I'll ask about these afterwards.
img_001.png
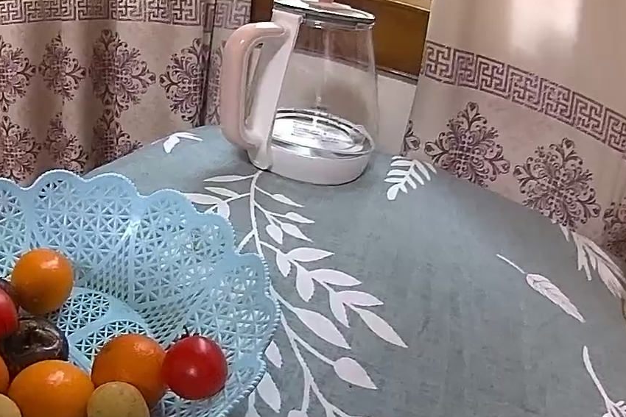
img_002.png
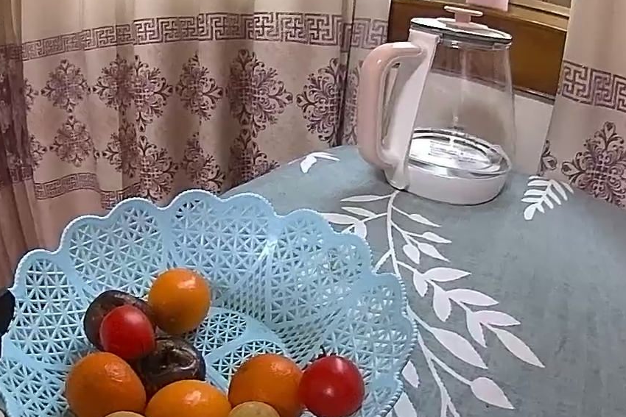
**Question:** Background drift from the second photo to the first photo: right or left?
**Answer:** left

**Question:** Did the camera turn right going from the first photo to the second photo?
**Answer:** no

